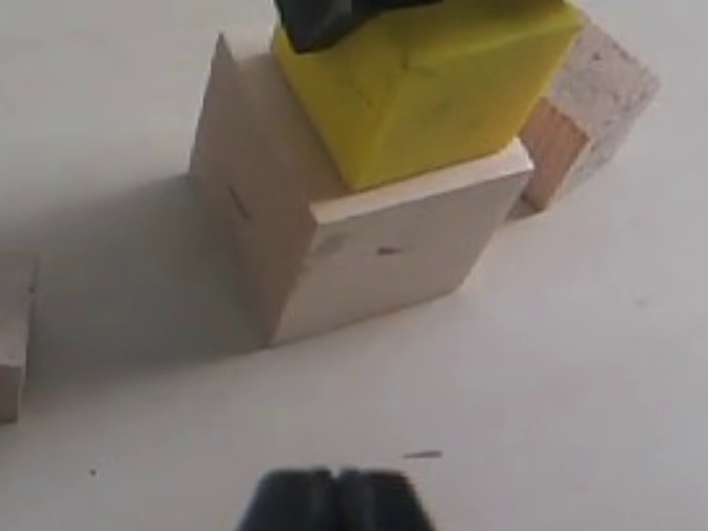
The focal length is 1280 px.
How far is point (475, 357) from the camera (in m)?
0.46
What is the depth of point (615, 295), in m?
0.49
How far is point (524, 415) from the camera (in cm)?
45.1
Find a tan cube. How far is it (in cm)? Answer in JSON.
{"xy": [329, 256], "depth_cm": 40.0}
